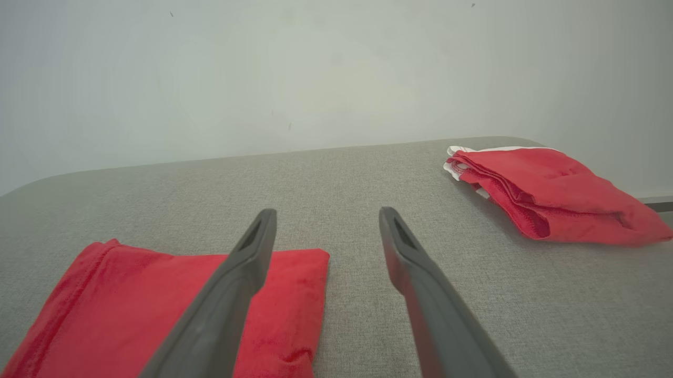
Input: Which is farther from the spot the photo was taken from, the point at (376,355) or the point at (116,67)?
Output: The point at (116,67) lies farther out.
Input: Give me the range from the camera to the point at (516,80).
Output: It's about 51.8 cm away.
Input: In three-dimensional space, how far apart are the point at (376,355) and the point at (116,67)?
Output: Best guess: 71.3 cm.
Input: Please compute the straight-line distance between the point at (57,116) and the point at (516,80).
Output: Just about 102.6 cm.
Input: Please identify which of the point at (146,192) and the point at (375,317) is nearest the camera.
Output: The point at (375,317), by the look of it.
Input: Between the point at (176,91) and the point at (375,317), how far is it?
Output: Best guess: 61.3 cm.
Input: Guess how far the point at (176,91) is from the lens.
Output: Estimated at 54.6 cm.
